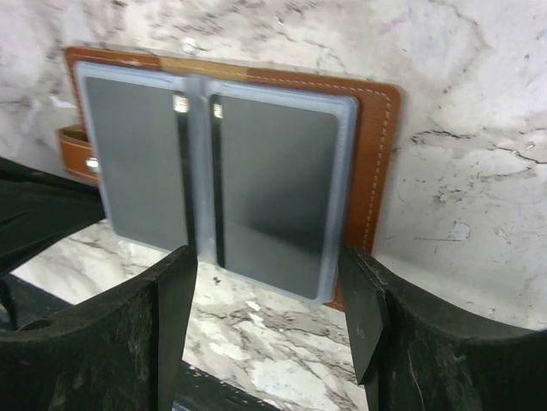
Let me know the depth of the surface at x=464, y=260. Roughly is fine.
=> 14 cm
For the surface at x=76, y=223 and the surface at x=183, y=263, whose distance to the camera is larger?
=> the surface at x=76, y=223
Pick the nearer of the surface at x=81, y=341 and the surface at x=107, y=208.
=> the surface at x=81, y=341
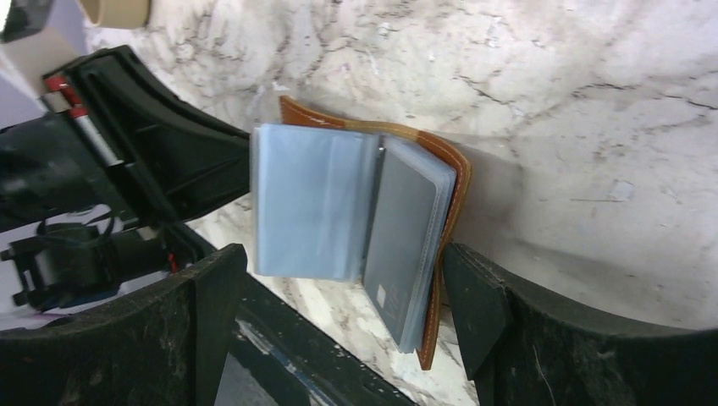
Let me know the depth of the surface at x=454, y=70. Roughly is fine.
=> 17 cm
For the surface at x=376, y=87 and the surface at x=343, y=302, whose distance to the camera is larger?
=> the surface at x=343, y=302
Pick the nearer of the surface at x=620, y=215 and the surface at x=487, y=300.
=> the surface at x=487, y=300
